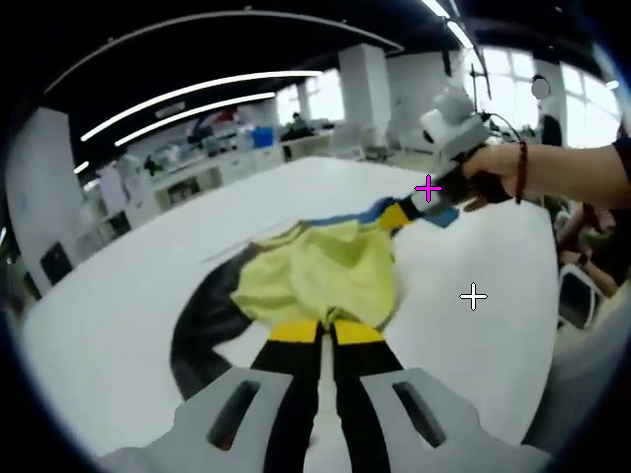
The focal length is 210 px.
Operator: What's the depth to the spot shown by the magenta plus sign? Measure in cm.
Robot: Approximately 19.8 cm.
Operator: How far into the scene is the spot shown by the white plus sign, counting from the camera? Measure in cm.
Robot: Approximately 21.9 cm.
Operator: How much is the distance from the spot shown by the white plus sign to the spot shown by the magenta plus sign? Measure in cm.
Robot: Approximately 16.2 cm.
